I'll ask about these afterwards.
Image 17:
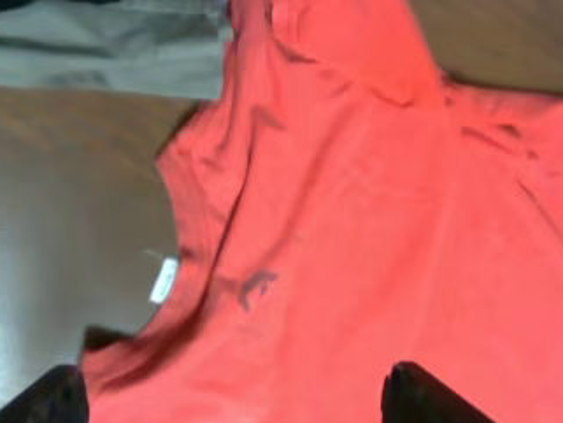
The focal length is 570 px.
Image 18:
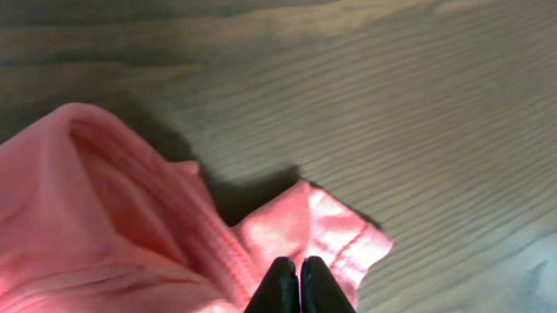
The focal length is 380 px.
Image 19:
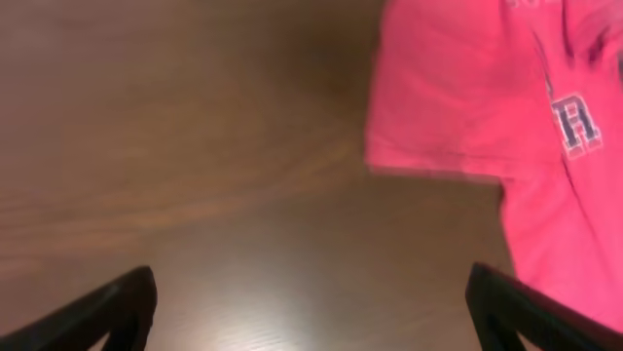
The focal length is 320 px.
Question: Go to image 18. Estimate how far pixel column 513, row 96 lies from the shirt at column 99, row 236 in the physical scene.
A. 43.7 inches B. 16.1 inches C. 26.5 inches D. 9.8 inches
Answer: D

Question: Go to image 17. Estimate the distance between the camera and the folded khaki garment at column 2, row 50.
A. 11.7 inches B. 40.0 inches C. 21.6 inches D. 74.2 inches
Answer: A

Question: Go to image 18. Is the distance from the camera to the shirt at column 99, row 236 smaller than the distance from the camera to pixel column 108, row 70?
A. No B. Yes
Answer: B

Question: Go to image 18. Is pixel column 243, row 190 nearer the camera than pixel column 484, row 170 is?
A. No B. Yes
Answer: B

